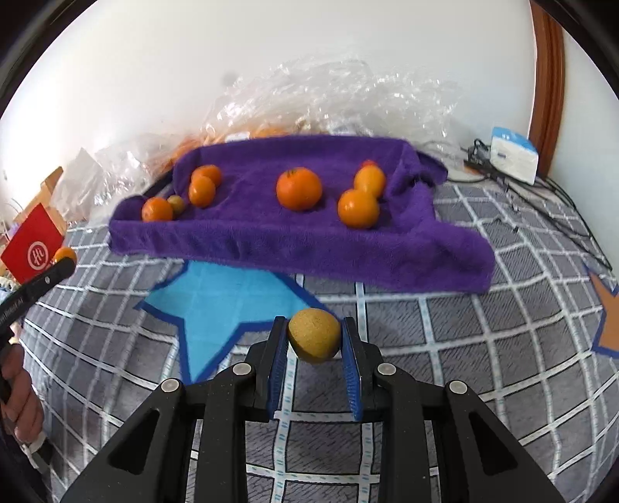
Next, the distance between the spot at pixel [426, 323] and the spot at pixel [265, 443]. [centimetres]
11.9 centimetres
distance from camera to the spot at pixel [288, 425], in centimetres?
10.4 centimetres
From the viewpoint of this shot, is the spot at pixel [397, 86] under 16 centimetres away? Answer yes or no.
No
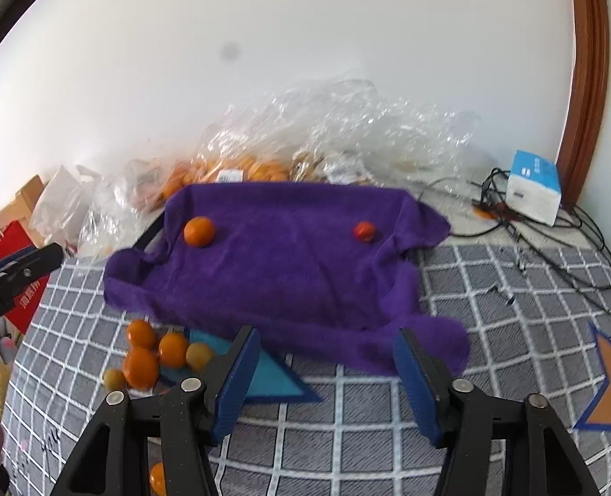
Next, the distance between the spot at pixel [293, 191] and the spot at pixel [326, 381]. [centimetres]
23.9 centimetres
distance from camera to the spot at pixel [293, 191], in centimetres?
35.1 centimetres
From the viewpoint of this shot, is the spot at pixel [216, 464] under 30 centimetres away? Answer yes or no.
Yes
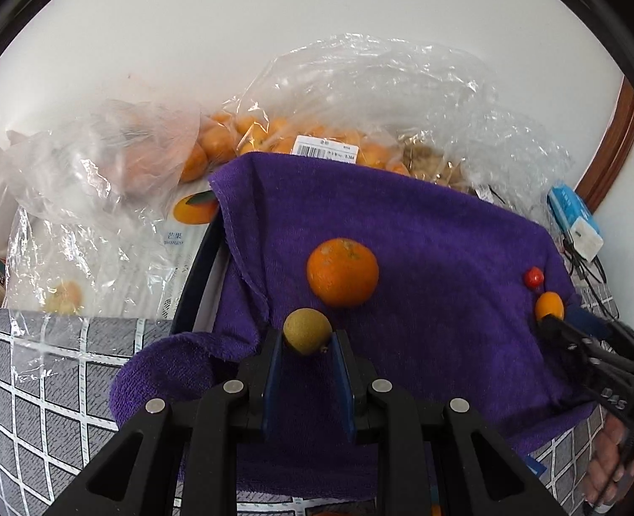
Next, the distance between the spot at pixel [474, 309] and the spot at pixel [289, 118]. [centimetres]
22.9 centimetres
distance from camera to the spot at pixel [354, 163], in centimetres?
20.8 centimetres
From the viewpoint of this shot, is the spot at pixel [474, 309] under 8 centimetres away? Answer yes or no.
No
